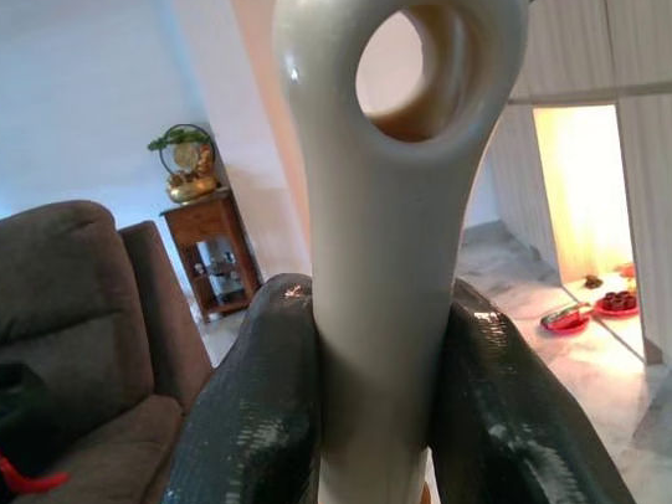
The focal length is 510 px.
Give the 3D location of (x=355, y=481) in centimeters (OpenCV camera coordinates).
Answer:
(0.3, 3.9, 8.4)

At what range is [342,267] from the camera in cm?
6.7

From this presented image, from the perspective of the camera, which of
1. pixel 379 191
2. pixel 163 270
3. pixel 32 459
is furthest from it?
pixel 163 270

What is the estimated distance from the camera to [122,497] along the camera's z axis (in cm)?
78.7

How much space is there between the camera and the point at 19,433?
0.778m

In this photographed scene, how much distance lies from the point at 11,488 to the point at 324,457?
0.924 m

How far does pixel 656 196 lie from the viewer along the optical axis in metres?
1.164

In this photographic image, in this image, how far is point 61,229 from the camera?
849 mm

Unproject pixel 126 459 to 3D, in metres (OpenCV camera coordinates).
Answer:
(-0.343, 0.341, 0.811)

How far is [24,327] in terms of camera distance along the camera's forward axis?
85.4 cm

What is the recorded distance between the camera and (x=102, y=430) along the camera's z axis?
2.793ft

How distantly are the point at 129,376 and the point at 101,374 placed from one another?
4.9 cm

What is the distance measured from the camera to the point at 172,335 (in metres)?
1.004

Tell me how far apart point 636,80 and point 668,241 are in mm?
373

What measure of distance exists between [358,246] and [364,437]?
3.3 centimetres

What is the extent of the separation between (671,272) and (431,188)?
4.482ft

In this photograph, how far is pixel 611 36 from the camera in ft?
3.880

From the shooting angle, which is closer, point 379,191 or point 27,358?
point 379,191

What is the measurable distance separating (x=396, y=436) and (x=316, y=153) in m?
0.046

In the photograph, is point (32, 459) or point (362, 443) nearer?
point (362, 443)

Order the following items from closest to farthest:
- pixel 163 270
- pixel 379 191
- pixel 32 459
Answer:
pixel 379 191
pixel 32 459
pixel 163 270

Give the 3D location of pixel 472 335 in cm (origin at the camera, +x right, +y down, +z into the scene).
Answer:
(2.0, 1.2, 7.2)

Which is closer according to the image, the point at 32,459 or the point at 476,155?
the point at 476,155
